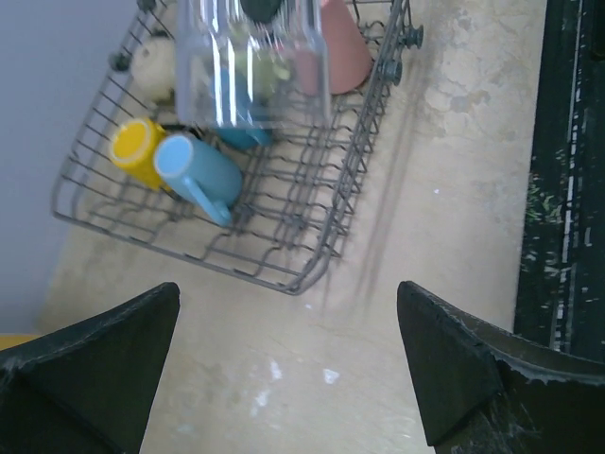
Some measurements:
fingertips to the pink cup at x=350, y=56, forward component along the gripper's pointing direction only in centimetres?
approximately 40.0 centimeters
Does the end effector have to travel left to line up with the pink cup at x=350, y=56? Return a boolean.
false
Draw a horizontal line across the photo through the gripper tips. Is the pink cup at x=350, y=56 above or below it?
above
